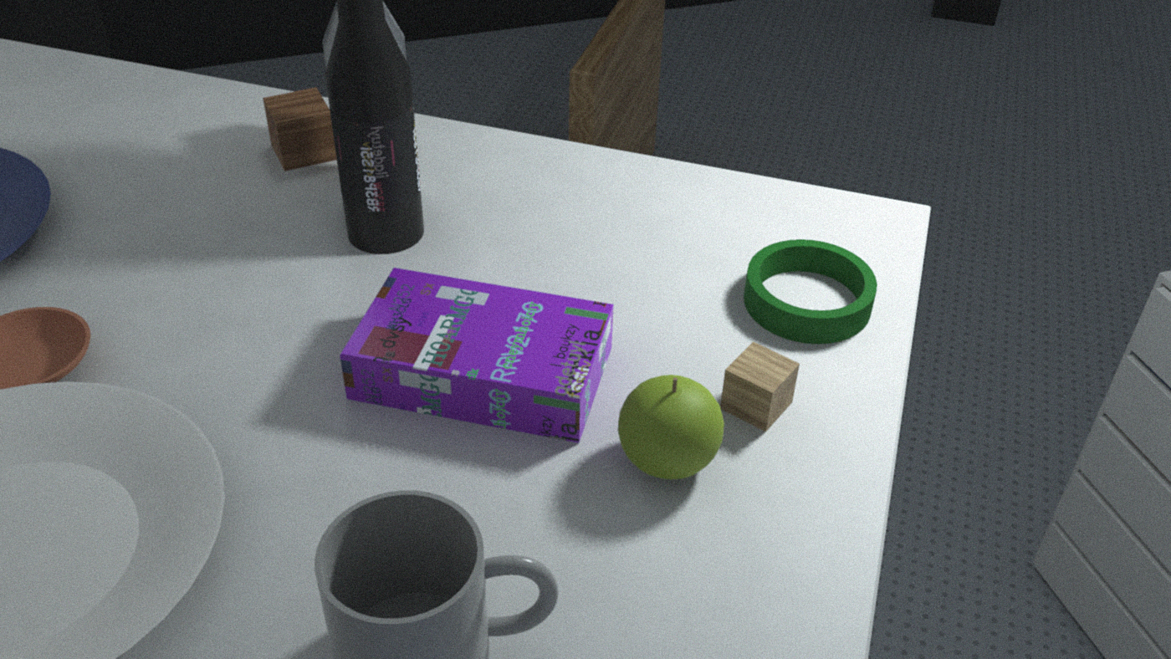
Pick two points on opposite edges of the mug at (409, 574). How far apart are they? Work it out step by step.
Physical span ≈ 11.6 cm
Edges: (315, 574), (553, 574)
Span in the image = 553 − 315 = 238 px
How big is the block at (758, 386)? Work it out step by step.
Physical span ≈ 4.8 cm
Edges: (742, 419), (775, 352)
Span in the image = √((775 − 742)² + (419 − 352)²) = 75 px
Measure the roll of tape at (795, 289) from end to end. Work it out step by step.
Physical span ≈ 9.2 cm
Edges: (745, 282), (874, 301)
Span in the image = √((874 − 745)² + (301 − 282)²) = 130 px
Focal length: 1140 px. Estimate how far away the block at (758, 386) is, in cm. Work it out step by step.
Depth = focal length × physical span / span in the image = 1140 × 4.8 / 75 = 73.0 cm
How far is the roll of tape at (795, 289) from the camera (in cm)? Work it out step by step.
Depth = focal length × physical span / span in the image = 1140 × 9.2 / 130 = 80.7 cm
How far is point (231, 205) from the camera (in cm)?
92.1
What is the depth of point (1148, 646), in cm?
157.2
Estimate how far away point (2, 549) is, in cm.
64.7
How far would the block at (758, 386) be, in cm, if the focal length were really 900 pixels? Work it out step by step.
Depth = focal length × physical span / span in the image = 900 × 4.8 / 75 = 57.6 cm
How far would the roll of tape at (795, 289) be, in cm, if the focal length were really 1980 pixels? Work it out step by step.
Depth = focal length × physical span / span in the image = 1980 × 9.2 / 130 = 140.1 cm
